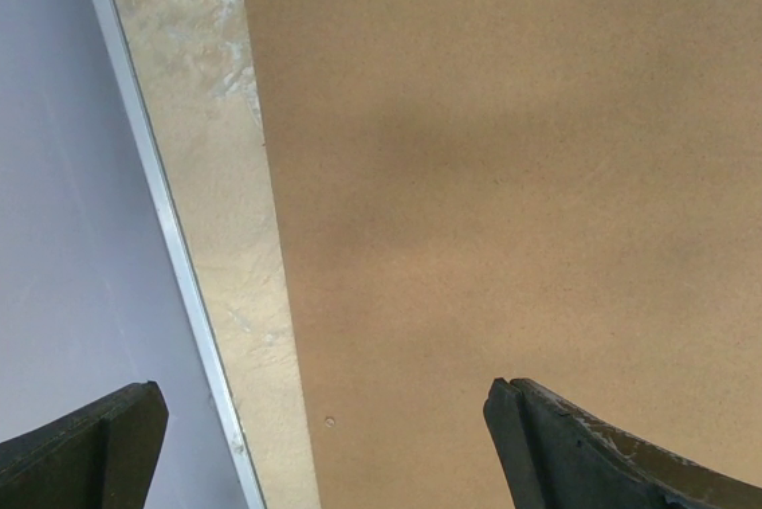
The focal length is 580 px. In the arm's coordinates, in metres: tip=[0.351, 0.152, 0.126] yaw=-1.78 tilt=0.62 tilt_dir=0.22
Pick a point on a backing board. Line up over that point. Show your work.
Backing board: at (589, 210)
Where the gripper would land: (414, 287)
Error right in the image: about 0.067 m
Error up in the image: about 0.037 m
Image right, in the arm's axes = (cos(yaw), sin(yaw)) = (cos(-1.78), sin(-1.78)) = (-0.208, -0.978)
Image up, in the arm's axes = (-sin(yaw), cos(yaw)) = (0.978, -0.208)
Move = error right * image right + error up * image up = 0.067 * (-0.208, -0.978) + 0.037 * (0.978, -0.208) = (0.022, -0.073) m
New position = tip + move = (0.351, 0.152) + (0.022, -0.073) = (0.373, 0.079) m
Length of the move = sqrt(0.022^2 + (-0.073)^2) = 0.076 m
Lined up before the move (within 0.02 m)? 0.076 >= 0.02, so no
